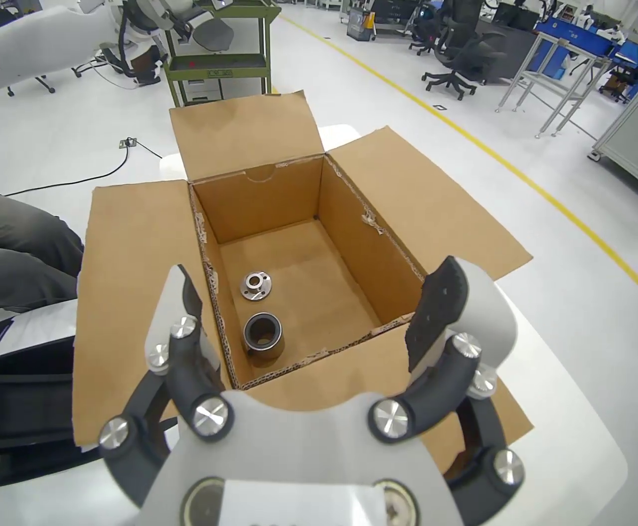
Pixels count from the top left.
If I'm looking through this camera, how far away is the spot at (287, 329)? 15.3 inches
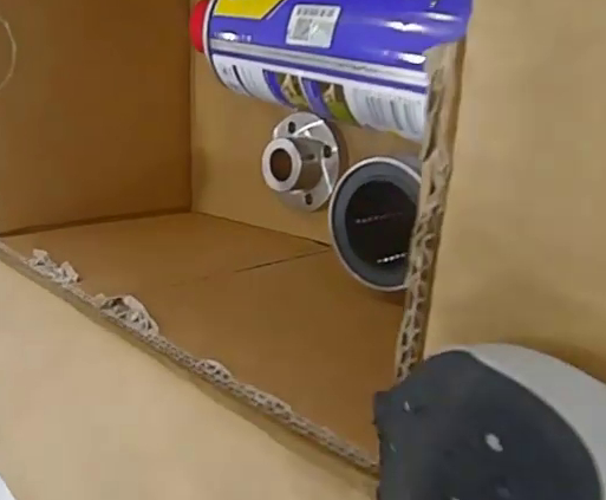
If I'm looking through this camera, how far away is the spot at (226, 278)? 10.5 inches
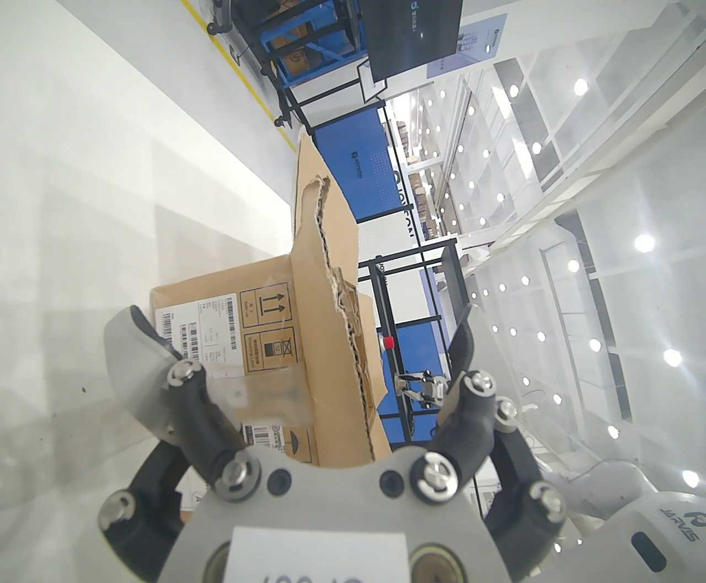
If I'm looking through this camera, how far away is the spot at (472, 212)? 227.9 inches
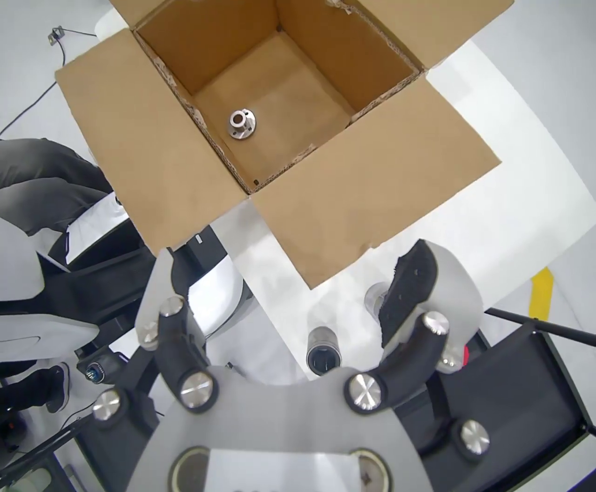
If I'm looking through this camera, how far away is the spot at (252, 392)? 2.3 inches
